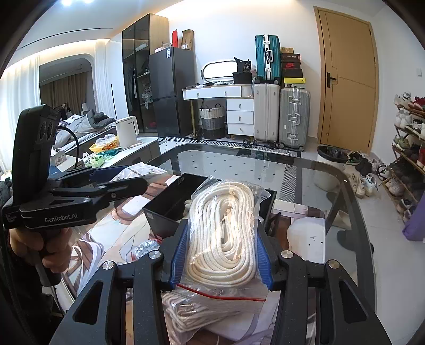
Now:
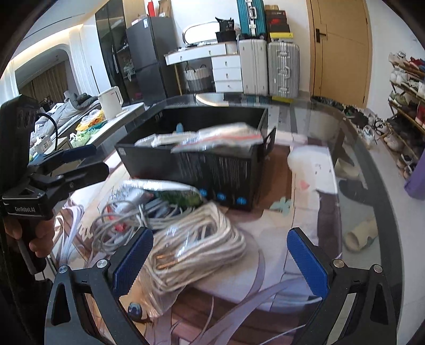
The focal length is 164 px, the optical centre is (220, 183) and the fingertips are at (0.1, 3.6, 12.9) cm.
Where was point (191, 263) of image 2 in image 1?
[206, 313]
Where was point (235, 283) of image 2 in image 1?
[235, 328]
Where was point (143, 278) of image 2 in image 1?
[169, 320]
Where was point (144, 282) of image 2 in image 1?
[167, 323]
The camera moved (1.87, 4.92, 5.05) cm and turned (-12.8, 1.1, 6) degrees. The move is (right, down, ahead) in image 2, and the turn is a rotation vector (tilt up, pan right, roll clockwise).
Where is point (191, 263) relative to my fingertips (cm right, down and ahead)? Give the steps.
Match in image 1: (206, 313)
Lens distortion: too large to triangulate
Depth by eye ~ 12.0 cm
Right of the camera ~ -2.3 cm
Down from the camera ~ 6.4 cm
From the fingertips = (right, down, depth) - fingertips = (-2.3, 6.4, 12.0) - (0.1, 3.6, 12.9) = (-2.4, 2.8, -0.9) cm
Between the fingers? no
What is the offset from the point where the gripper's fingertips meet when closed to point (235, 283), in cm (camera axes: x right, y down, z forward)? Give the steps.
Match in image 1: (235, 328)
Lens distortion: too large to triangulate
Depth by eye ~ 12.4 cm
Right of the camera ~ 1.3 cm
Down from the camera ~ 8.8 cm
From the fingertips = (right, down, depth) - fingertips = (1.3, 8.8, 12.4) - (0.1, 3.6, 12.9) = (1.2, 5.2, -0.5) cm
Between the fingers? no
